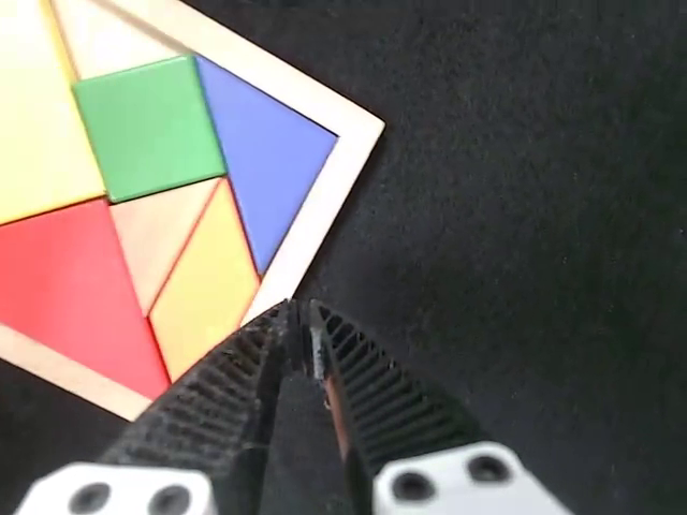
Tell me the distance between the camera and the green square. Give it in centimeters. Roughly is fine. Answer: 15
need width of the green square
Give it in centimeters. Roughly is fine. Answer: 4
